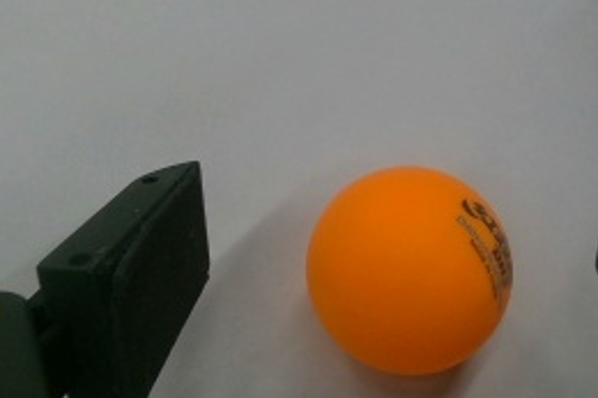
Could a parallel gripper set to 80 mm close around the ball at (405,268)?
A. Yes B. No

A

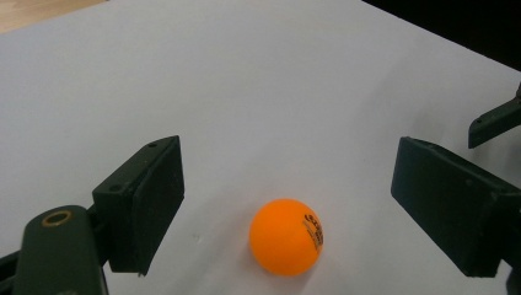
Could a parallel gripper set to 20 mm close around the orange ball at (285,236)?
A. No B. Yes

A

